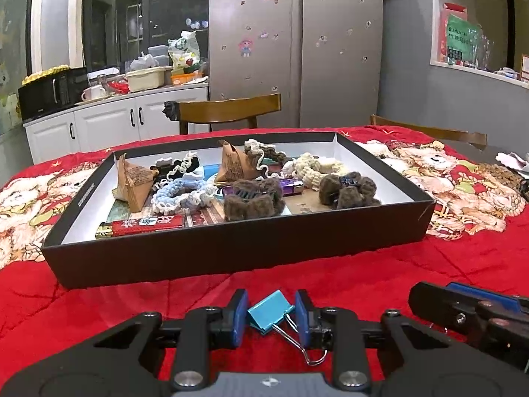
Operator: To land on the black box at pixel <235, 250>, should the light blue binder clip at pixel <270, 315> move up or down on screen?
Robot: up
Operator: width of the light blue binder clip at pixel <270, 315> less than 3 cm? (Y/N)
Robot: Y
